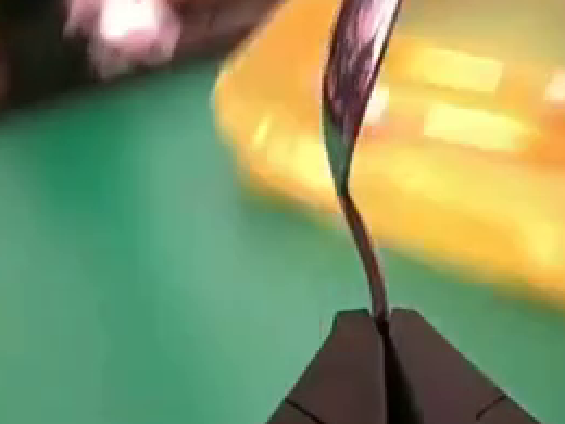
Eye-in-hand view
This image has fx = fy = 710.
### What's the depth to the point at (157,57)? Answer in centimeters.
46.9 cm.

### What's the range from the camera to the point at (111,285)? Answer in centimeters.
36.4 cm.

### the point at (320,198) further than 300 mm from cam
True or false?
True.

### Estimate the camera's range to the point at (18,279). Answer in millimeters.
368 mm.

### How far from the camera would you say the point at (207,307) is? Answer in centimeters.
35.5 cm.

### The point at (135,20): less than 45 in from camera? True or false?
True.

